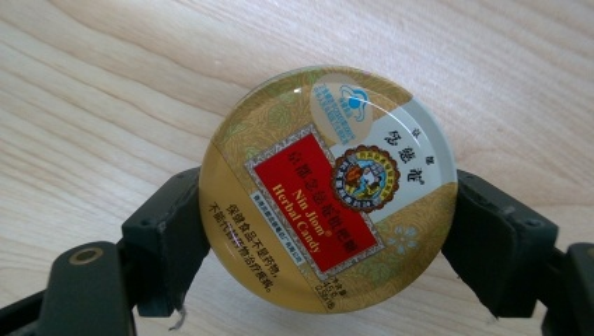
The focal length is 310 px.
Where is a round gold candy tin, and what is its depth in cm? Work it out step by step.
Location: (327, 188)
Endpoints: (199, 190), (456, 190)
Span in pixels = 456 - 199 = 257 px
True span ≈ 6.3 cm
Distance = focal length * true span / span in pixels = 310 * 6.3 / 257 = 7.6 cm
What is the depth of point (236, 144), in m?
0.07
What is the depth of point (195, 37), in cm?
10.3
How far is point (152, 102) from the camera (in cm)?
10.8
